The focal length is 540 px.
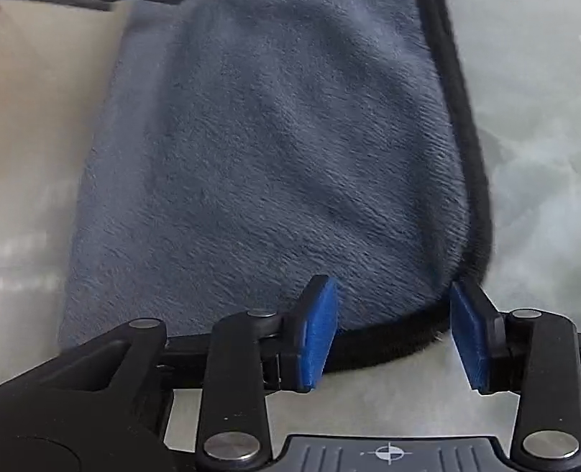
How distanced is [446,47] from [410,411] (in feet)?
0.48

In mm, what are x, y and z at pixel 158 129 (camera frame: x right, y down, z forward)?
(-65, -49, 253)

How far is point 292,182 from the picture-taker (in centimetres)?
21.0

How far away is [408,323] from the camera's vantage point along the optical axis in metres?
0.17

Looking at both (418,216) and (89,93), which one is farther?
(89,93)

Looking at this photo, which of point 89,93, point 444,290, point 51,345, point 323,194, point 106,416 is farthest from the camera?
point 89,93

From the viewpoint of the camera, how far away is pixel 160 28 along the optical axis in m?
0.29

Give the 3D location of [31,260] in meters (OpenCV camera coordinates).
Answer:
(-0.140, 0.017, 0.269)

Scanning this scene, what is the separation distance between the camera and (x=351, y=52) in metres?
0.23

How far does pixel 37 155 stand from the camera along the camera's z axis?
1.009ft

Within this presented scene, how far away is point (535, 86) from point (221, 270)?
0.15 metres

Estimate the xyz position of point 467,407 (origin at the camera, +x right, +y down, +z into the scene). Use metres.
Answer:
(0.054, 0.056, 0.161)

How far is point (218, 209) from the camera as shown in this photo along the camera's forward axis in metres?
0.22

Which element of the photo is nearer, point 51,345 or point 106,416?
point 106,416

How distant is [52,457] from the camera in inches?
2.31

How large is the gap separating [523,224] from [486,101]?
0.06 metres

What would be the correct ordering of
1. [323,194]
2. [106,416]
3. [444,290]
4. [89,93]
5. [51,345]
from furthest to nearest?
[89,93]
[51,345]
[323,194]
[444,290]
[106,416]

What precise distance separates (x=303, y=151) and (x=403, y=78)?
0.164ft

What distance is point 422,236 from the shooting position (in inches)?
7.08

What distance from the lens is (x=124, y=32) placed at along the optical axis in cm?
29.5

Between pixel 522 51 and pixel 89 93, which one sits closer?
pixel 522 51

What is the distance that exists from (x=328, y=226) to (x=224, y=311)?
0.162 ft

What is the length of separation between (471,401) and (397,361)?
1.11 inches
